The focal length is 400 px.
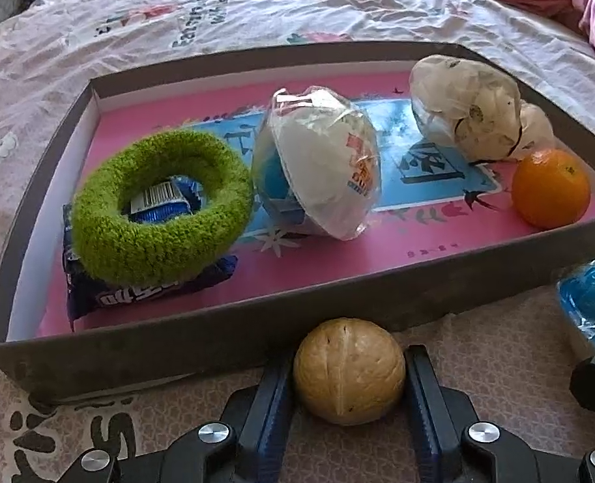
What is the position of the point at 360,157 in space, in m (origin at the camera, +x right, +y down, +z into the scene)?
(0.023, -0.031, 0.143)

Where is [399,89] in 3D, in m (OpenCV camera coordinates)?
(0.075, -0.116, 0.283)

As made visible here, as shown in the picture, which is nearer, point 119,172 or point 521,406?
point 521,406

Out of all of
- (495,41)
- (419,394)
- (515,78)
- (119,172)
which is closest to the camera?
(419,394)

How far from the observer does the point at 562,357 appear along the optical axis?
0.122 m

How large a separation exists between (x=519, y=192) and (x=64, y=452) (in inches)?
8.33

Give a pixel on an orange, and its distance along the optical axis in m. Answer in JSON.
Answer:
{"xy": [551, 187], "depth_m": 0.152}

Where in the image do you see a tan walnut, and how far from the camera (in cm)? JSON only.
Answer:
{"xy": [348, 379], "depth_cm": 9.8}

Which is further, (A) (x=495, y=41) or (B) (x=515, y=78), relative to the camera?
(A) (x=495, y=41)

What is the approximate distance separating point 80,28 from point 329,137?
1.647ft

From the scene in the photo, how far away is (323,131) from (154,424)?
0.114 meters

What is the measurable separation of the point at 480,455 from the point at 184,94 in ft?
0.943

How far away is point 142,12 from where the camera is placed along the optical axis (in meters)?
0.470

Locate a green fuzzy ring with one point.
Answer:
[161,204]

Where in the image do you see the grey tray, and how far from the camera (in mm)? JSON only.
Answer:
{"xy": [230, 334], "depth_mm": 114}

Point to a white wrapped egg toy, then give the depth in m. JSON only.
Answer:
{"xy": [321, 165], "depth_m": 0.137}

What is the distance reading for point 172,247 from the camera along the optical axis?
10.9cm

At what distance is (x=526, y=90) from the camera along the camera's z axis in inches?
9.38

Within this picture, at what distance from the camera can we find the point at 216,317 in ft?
0.356

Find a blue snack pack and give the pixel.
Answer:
(139, 291)

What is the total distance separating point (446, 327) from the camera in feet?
0.446

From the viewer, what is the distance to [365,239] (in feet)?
0.550

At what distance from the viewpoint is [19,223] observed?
0.474 feet
